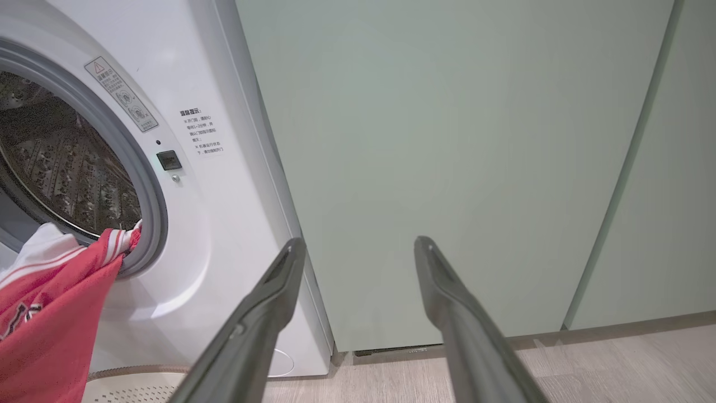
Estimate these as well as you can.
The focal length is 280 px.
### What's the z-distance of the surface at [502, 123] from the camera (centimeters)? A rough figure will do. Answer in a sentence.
It's 30 cm away.

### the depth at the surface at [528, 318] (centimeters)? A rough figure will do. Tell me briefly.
Depth: 49 cm.

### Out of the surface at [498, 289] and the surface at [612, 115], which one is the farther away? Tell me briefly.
Farther: the surface at [498, 289]

